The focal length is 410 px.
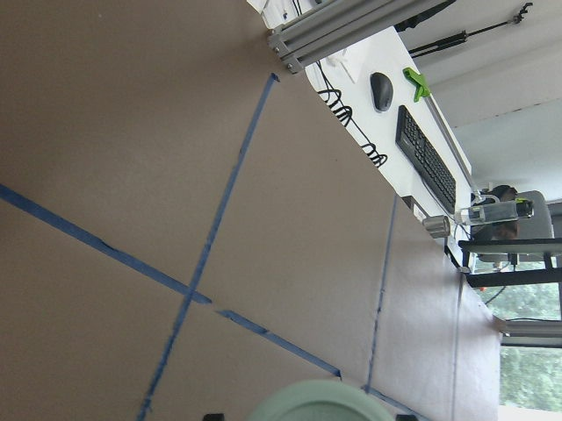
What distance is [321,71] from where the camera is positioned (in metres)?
0.882

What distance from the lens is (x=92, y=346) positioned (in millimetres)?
343

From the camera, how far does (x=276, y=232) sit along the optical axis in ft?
1.793

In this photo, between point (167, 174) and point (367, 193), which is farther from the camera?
point (367, 193)

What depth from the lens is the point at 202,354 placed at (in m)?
0.426

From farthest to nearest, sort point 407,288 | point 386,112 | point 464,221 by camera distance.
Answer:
point 464,221 > point 386,112 > point 407,288

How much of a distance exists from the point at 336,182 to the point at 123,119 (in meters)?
0.380

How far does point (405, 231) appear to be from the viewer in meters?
0.871

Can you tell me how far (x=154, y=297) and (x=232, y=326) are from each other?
10.7cm

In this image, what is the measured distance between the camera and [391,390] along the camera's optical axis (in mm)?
721

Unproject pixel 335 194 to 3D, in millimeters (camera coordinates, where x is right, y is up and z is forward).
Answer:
(89, 31, 677)

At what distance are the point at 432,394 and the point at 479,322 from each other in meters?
0.416

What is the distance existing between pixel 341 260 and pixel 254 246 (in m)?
0.202

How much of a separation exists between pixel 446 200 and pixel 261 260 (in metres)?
1.023

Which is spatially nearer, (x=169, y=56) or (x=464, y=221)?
(x=169, y=56)

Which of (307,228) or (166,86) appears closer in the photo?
(166,86)

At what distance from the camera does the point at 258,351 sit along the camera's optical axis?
489 millimetres

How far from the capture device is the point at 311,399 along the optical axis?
20.4cm

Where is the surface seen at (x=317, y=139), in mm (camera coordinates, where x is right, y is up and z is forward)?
(58, 120, 660)

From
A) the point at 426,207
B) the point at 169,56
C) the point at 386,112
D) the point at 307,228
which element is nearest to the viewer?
the point at 169,56

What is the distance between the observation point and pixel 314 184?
63.6cm

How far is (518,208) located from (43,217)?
4.797 feet

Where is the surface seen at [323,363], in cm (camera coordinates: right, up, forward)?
(6.0, -21.5, 58.3)
